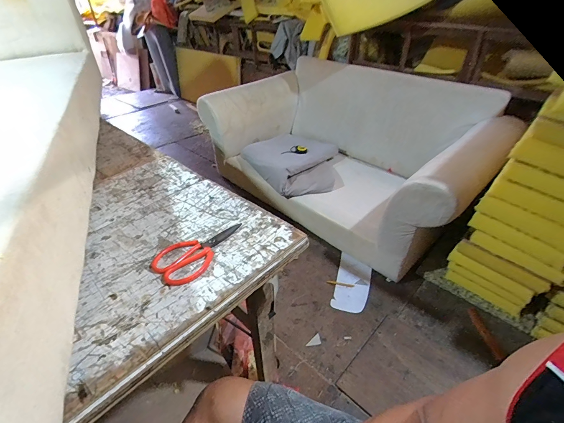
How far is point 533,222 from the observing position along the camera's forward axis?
39.48 inches

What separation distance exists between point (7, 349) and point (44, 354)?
2.39 inches

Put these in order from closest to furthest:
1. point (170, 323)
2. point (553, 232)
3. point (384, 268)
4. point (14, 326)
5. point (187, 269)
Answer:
1. point (14, 326)
2. point (170, 323)
3. point (187, 269)
4. point (553, 232)
5. point (384, 268)

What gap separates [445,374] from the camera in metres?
1.076

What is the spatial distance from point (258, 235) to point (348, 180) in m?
1.312

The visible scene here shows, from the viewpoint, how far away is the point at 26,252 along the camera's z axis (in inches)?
14.25

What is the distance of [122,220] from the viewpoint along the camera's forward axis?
68.7 centimetres

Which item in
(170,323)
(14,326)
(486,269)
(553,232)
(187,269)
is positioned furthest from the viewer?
(486,269)

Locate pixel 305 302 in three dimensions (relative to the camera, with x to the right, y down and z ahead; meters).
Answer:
(0.107, 0.410, 1.351)

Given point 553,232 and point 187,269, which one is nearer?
point 187,269

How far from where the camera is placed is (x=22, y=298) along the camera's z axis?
0.324 m

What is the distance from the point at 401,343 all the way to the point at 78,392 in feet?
3.654

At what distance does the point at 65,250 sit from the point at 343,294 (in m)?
1.148

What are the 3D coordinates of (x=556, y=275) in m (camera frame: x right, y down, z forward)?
(0.938, 0.220, 1.027)

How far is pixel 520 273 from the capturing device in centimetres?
111.1

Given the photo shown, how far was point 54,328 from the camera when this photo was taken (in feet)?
1.202

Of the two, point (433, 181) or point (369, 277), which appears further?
point (369, 277)

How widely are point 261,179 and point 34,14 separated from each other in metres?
1.312

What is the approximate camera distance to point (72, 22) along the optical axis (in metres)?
1.427

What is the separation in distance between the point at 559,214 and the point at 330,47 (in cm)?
173.6

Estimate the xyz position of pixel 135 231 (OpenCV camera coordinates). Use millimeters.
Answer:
(-320, 44, 654)

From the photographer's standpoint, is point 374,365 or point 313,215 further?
point 313,215

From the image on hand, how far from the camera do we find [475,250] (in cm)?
117.5
